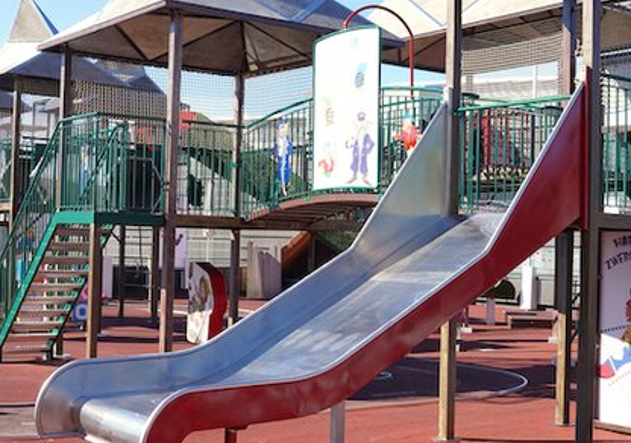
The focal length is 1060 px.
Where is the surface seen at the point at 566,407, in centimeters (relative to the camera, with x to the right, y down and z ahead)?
(291, 215, 1221)

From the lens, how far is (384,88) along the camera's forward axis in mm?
11605

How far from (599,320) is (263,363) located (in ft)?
15.2

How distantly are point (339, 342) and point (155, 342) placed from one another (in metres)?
12.7

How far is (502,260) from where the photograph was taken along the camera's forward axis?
8672 mm

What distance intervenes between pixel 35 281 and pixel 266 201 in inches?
159

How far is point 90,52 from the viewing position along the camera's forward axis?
1734cm

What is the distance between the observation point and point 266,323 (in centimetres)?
940

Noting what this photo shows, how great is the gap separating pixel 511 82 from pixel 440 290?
17961mm

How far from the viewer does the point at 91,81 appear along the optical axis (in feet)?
69.2

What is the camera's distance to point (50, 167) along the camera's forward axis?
16.6 meters

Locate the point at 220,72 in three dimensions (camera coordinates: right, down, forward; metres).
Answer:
(-1.64, -2.60, 18.44)

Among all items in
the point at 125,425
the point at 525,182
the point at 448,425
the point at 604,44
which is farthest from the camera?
the point at 604,44

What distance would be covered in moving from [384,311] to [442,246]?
151 centimetres

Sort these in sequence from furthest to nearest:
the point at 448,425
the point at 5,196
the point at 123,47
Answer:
the point at 5,196, the point at 123,47, the point at 448,425

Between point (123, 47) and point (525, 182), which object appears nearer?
point (525, 182)

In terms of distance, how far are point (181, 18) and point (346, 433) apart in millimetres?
6247

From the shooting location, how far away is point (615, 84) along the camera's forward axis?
10458 mm

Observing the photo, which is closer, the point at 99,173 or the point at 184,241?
the point at 99,173

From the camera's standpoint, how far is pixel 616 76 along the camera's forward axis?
10.2 m

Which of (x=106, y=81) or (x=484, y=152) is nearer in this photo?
(x=484, y=152)

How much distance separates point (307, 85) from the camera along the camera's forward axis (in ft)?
54.1

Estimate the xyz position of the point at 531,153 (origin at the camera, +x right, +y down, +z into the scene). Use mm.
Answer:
(2255, -705, 11008)
